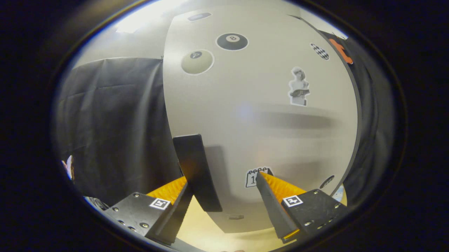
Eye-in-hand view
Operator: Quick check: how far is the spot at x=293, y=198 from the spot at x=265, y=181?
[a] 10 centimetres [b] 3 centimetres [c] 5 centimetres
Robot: c
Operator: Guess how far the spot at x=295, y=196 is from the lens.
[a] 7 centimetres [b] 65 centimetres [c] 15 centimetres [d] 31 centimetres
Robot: a
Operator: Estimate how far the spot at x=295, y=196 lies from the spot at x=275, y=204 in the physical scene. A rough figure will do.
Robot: 2 centimetres
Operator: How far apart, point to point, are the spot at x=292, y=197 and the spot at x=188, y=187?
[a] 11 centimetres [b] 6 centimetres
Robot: a
